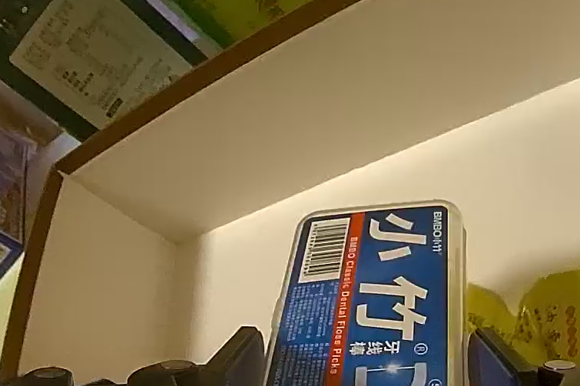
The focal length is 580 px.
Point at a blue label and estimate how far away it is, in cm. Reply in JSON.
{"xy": [361, 348], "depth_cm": 12.6}
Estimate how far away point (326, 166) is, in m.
0.34
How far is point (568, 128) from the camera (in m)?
0.28
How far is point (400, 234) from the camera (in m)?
0.14
